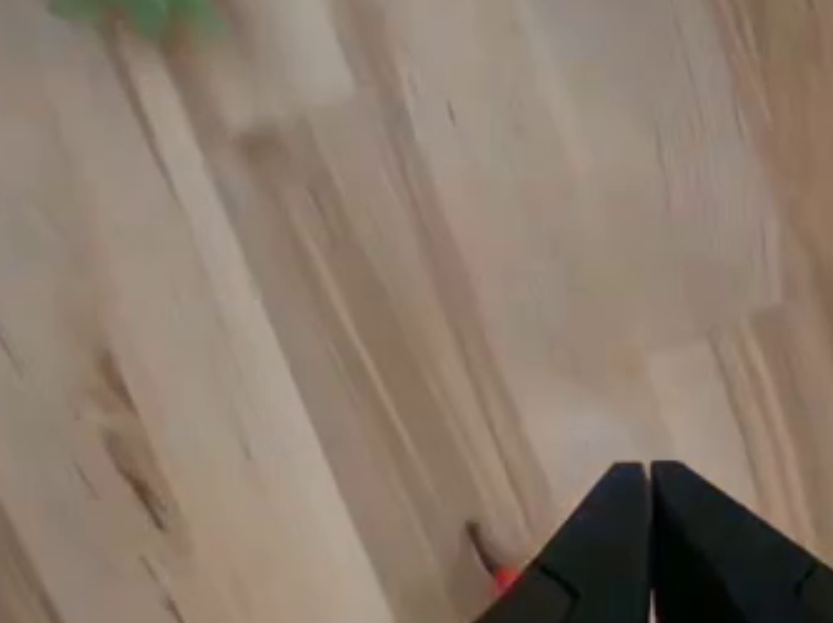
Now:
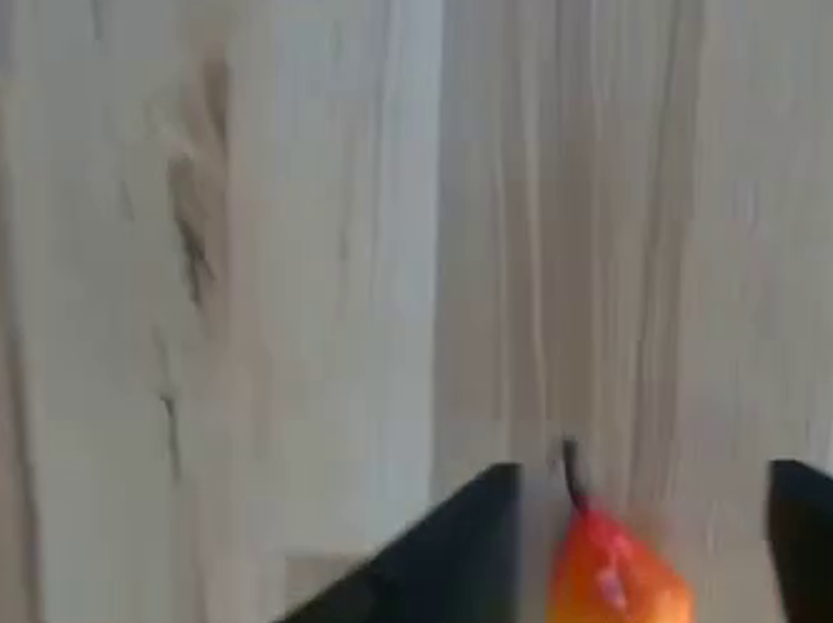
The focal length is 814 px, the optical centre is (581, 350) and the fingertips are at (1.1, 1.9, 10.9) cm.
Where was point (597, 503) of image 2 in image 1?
[513, 563]
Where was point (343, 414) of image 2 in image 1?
[299, 570]
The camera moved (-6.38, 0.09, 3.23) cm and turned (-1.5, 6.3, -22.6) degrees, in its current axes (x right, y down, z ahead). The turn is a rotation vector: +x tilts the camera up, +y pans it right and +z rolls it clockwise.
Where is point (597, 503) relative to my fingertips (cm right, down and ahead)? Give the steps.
Match in image 1: (513, 563)
Lens distortion: small
Without the rotation = (513, 563) rotated by (1.5, -6.3, 22.6) degrees = (350, 484)
Disparity in x = 350 - 597 = -247 px
Pixels from centre = 350 - 581 = -231 px
Depth = (focal length · move right - pixels from centre · move ahead) / disparity = (814 · (-6.38) - (-231) · 3.23) / (-247) = (-5193.32 - (-746.13)) / (-247) = -4447.19 / (-247) = 18.0 cm
Right of the camera = (x - centre x) · depth / focal length = (597 - 581) · 18.0 / 814 = 0.4 cm
Down from the camera = (y - centre y) · depth / focal length = (503 - 350) · 18.0 / 814 = 3.4 cm
From the fingertips = (right, down, depth) - fingertips = (0.4, 3.4, 18.0) - (1.1, 1.9, 10.9) = (-0.7, 1.5, 7.1) cm
Between the fingers? no
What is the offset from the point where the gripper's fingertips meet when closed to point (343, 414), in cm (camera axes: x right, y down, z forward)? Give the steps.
Match in image 1: (299, 570)
Lens distortion: small
Without the rotation = (299, 570) rotated by (1.5, -6.3, 22.6) degrees = (135, 410)
Disparity in x = 135 - 343 = -208 px
Pixels from centre = 135 - 581 = -446 px
Depth = (focal length · move right - pixels from centre · move ahead) / disparity = (814 · (-6.38) - (-446) · 3.23) / (-208) = (-5193.32 - (-1440.58)) / (-208) = -3752.74 / (-208) = 18.0 cm
Right of the camera = (x - centre x) · depth / focal length = (343 - 581) · 18.0 / 814 = -5.3 cm
Down from the camera = (y - centre y) · depth / focal length = (414 - 350) · 18.0 / 814 = 1.4 cm
From the fingertips = (right, down, depth) - fingertips = (-5.3, 1.4, 18.0) - (1.1, 1.9, 10.9) = (-6.4, -0.5, 7.1) cm
Between the fingers? no
